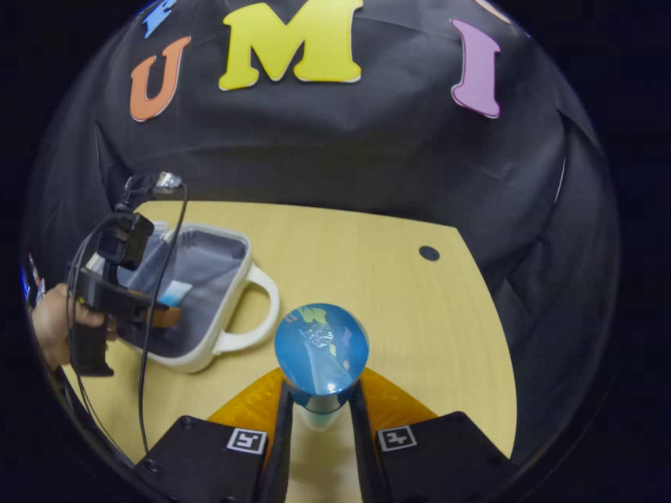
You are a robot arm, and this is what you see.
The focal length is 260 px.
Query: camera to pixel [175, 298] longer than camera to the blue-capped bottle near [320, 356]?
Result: Yes.
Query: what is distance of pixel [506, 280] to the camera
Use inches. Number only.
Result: 36.7
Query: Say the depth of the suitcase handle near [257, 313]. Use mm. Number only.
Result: 412
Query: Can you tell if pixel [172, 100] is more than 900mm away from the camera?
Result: No.
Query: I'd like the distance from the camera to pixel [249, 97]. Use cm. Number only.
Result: 50.9
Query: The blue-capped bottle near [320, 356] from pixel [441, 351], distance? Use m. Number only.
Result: 0.376
